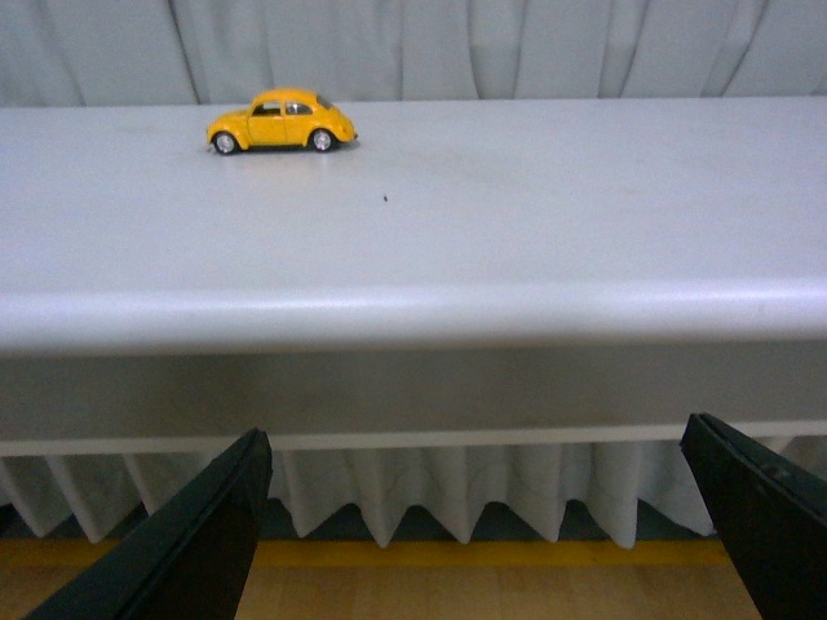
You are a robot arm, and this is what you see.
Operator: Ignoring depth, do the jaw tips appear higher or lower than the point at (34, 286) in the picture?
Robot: lower
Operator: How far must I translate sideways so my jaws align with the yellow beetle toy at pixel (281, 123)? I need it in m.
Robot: left 0.112 m
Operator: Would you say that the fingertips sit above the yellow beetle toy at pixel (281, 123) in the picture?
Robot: no
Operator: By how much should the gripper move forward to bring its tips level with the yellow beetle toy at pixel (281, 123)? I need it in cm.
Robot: about 34.4 cm
